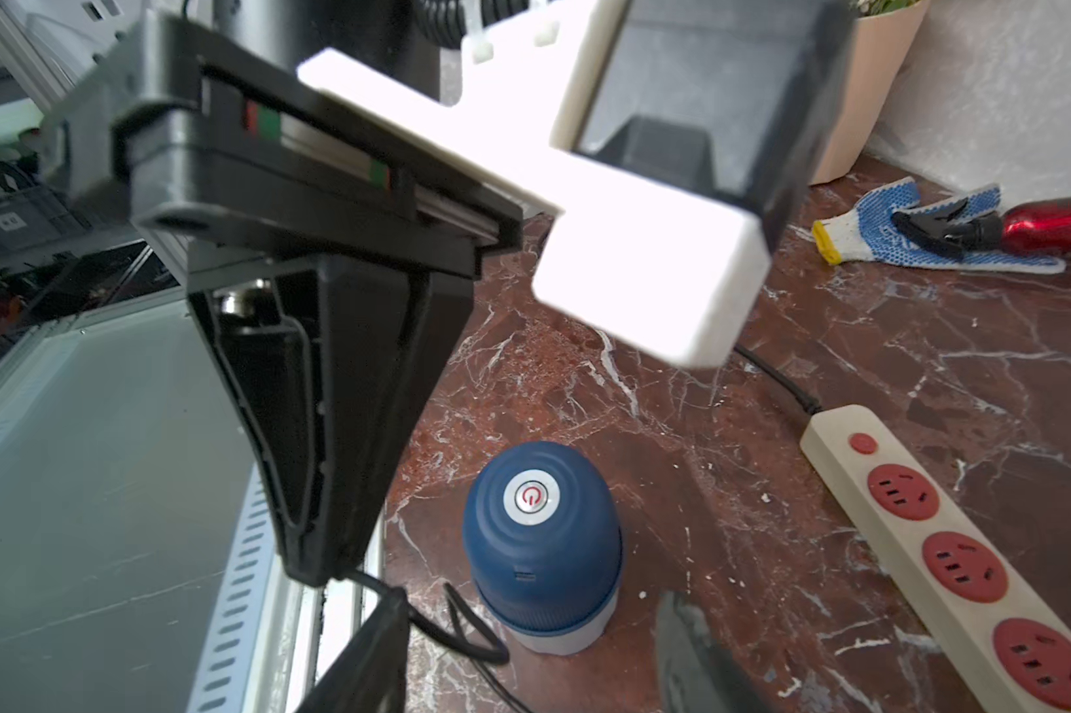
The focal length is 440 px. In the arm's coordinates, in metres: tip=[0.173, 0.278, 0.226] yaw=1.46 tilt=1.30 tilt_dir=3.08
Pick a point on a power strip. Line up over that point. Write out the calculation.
Power strip: pixel (1048, 695)
Spot straight below the gripper: below the image
Offset right in the image ~ 0.216 m
Offset up in the image ~ 0.018 m
Image right, in the arm's axes = (cos(yaw), sin(yaw)) = (cos(1.46), sin(1.46)) = (0.111, 0.994)
Image up, in the arm's axes = (-sin(yaw), cos(yaw)) = (-0.994, 0.111)
Move = offset right * image right + offset up * image up = 0.216 * (0.111, 0.994) + 0.018 * (-0.994, 0.111) = (0.006, 0.217) m
Target = tip + move = (0.173, 0.278) + (0.006, 0.217) = (0.179, 0.495) m
Length of the move = sqrt(0.006**2 + 0.217**2) = 0.217 m
Lined up before the move (within 0.02 m)? 0.217 >= 0.02, so no
